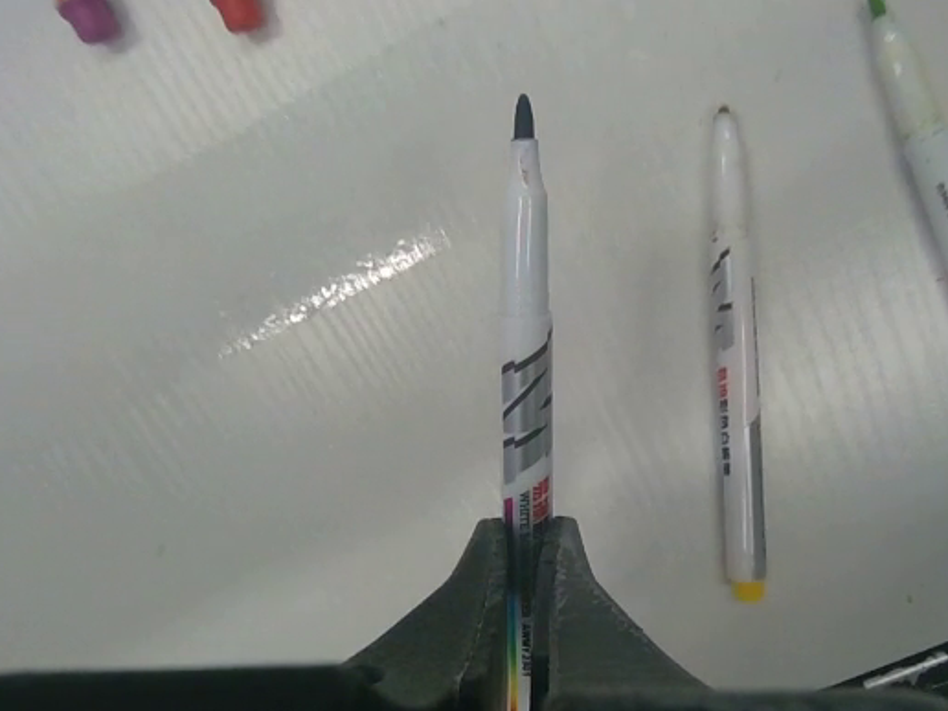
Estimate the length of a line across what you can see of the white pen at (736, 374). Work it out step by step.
True size ≈ 13.1 cm
Edge pixels: (726, 107), (745, 599)
Size in the image = √((745 − 726)² + (599 − 107)²) = 492 px
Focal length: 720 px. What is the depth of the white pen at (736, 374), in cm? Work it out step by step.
Distance = focal length × true size ÷ size in the image = 720 × 13.1 ÷ 492 = 19.2 cm
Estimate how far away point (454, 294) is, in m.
0.186
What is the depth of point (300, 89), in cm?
17.2
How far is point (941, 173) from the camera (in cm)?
16.8
